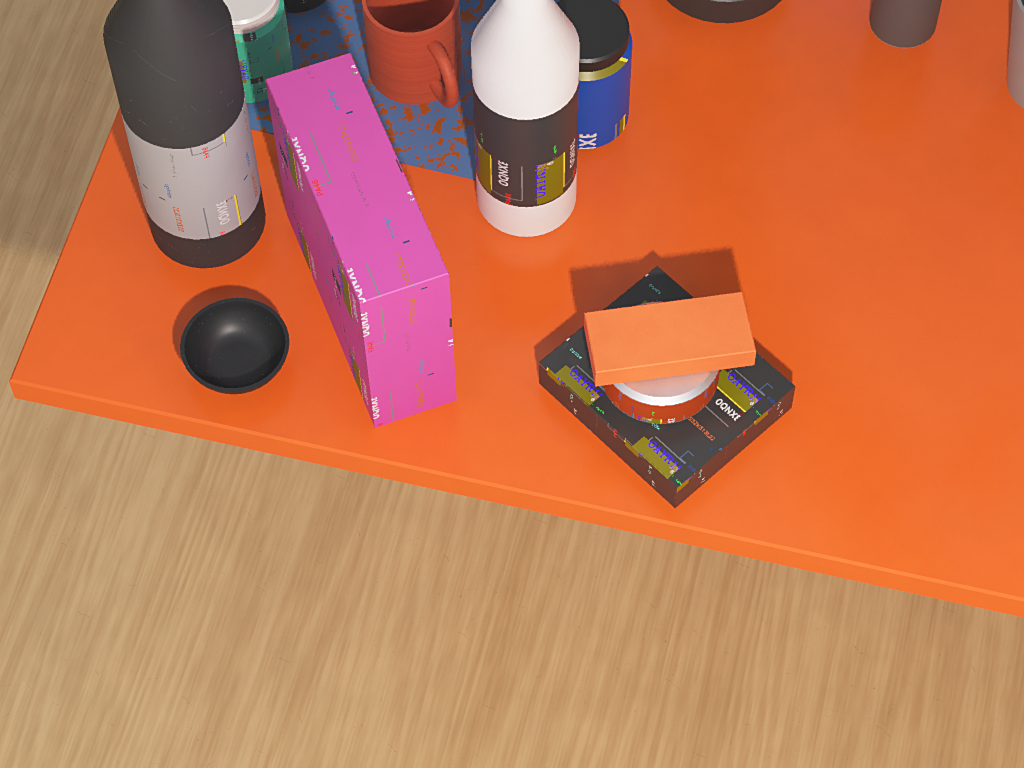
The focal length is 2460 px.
1. What depth would a depth sensor at the camera report for the box at pixel x=669, y=338? Give it in centimeters.
171 centimetres
2. Between the bowl at pixel x=234, y=345 and the spot at x=76, y=455, how far is it? Give it in centimeters.
73 centimetres
3. Estimate the distance from the camera to the bowl at pixel x=234, y=345. Give it in centimeters.
181 centimetres
4. How much distance separates the camera from the mug at pixel x=414, y=54? Give it in centimeters.
187 centimetres
5. Please identify which of the spot at x=109, y=189 and the spot at x=132, y=730 is nearest the camera.
the spot at x=109, y=189
6. How far into the scene is the spot at x=76, y=455, counting from the camera? Give it in centimeters.
249 centimetres
7. How far off is the box at pixel x=669, y=338 from the spot at x=499, y=187? Give it in centimeters.
19 centimetres
8. From this vantage point, how far off is the spot at x=527, y=175? Give it in centimeters.
179 centimetres
